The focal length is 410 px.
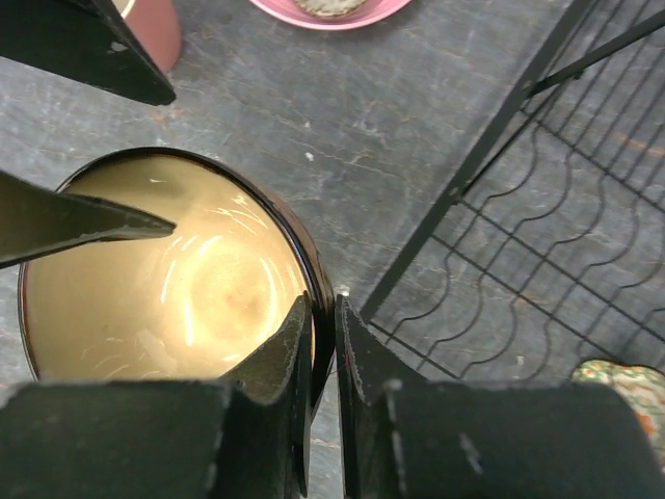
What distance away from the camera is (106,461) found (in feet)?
0.099

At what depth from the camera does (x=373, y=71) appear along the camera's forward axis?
0.350 meters

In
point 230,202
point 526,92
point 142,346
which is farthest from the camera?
point 526,92

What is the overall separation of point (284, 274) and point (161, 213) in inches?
2.29

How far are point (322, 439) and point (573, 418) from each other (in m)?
0.377

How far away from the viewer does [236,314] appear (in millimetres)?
196

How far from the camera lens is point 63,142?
35.1 cm

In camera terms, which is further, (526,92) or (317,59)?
(317,59)

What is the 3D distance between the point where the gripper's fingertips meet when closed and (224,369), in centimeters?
7.8

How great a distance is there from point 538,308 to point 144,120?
0.383 m

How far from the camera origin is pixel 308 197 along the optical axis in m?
0.357

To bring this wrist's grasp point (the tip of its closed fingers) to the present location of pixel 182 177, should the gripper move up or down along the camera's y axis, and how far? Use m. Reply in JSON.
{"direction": "up", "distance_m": 0.048}

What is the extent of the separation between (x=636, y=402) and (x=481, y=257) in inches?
7.16

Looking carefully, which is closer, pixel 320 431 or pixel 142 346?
pixel 142 346

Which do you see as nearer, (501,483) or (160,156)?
(501,483)

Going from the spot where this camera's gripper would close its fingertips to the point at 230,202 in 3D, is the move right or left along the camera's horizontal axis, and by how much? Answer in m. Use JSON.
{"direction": "left", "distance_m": 0.039}

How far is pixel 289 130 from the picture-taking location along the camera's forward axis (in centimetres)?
35.3

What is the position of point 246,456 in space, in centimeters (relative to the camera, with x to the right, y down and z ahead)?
(-0.8, 1.9, 3.8)

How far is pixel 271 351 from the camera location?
0.308 feet

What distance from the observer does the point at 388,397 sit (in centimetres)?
3.6

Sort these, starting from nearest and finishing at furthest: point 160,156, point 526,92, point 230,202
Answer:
point 160,156
point 230,202
point 526,92

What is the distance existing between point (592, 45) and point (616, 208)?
14.3cm

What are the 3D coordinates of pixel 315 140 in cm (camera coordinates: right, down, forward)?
(-1.3, -9.5, 35.4)

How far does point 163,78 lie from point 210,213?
5.6cm

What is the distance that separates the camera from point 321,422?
371 mm

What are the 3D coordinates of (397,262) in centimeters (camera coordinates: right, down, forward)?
(5.3, 1.0, 32.0)

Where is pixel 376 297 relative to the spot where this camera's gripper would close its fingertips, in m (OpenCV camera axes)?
(0.039, 0.017, 0.173)
